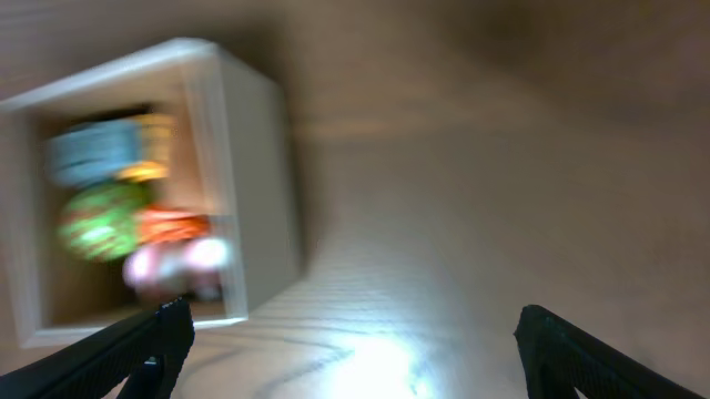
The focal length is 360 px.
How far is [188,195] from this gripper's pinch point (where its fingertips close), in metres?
0.213

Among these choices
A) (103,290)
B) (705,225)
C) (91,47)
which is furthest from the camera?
(91,47)

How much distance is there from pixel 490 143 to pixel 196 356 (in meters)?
0.339

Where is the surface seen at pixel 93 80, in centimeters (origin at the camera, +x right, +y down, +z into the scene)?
(-18.8, -8.6, 25.9)

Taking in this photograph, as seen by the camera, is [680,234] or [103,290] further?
[103,290]

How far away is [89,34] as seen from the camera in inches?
15.14

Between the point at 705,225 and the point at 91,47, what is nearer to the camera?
the point at 705,225

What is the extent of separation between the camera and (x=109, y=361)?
67mm

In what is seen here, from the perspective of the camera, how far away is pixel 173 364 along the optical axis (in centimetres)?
8.8

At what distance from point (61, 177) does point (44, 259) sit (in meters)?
0.070

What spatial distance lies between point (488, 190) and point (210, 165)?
8.31 inches

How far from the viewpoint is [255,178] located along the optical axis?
0.274 m

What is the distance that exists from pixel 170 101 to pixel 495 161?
9.92 inches

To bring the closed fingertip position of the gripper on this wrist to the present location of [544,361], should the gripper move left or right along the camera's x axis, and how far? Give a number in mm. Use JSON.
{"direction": "right", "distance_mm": 45}

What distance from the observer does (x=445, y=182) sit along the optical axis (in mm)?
292

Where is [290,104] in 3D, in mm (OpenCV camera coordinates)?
(-56, -85, 326)

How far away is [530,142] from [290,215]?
0.680 feet

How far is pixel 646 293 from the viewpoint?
256 mm

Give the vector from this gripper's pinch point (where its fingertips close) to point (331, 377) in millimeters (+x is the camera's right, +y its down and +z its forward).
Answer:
(-18, 125, 225)

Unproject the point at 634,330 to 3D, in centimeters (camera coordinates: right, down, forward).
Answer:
(20.5, 9.6, 25.8)

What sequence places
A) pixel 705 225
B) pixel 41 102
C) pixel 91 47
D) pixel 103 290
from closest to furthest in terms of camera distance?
pixel 705 225 < pixel 41 102 < pixel 103 290 < pixel 91 47

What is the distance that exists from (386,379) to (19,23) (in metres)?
0.553

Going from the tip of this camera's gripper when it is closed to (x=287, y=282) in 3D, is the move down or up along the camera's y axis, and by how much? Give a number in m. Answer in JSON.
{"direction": "down", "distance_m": 0.034}

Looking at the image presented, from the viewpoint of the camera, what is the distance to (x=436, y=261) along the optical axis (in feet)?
0.966

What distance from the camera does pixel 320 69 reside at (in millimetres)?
318

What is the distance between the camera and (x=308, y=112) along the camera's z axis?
1.055 ft

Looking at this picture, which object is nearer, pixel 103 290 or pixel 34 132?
pixel 34 132
